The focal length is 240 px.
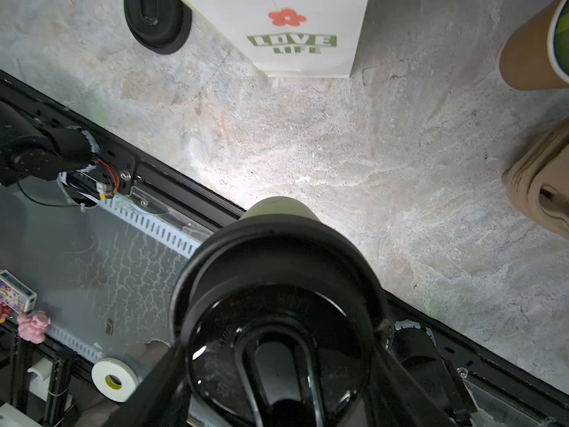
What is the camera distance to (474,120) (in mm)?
300

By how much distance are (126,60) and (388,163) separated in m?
0.411

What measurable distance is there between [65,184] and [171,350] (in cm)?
51.8

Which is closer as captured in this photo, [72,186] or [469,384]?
[469,384]

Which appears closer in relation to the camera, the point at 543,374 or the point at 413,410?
the point at 413,410

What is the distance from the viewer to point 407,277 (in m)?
0.367

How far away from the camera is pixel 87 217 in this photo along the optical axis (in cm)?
44.1

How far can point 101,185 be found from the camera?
0.403m

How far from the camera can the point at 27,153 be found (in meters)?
0.282

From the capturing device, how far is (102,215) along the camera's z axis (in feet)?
1.418

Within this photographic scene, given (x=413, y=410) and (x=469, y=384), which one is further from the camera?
(x=469, y=384)

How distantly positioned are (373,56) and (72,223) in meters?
0.579

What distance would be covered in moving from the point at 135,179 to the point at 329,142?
0.328 metres

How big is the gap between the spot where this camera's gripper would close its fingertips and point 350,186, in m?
0.282

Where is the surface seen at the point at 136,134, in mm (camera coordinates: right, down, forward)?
(-242, -121, 381)

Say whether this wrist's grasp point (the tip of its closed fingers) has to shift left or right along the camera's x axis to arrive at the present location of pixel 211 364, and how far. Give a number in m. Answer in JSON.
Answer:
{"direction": "left", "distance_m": 0.020}

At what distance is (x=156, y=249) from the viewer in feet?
1.411

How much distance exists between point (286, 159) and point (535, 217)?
28.3 cm

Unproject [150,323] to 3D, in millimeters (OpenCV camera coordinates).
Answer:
(-274, 211, 483)

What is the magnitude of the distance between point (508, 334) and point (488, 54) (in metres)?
0.358

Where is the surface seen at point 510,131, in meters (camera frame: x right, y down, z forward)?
(0.271, -0.093, 0.297)

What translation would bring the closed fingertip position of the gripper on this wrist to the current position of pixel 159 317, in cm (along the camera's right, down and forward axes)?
(-24.6, 14.5, 37.8)

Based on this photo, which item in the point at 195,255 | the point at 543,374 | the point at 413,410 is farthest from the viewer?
the point at 543,374

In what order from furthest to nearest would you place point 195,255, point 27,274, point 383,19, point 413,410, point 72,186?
point 27,274
point 72,186
point 383,19
point 195,255
point 413,410

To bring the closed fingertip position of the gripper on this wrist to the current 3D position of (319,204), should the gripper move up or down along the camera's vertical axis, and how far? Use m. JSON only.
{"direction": "up", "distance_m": 0.063}

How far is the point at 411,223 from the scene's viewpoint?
0.345 m

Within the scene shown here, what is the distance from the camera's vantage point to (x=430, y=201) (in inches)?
13.12
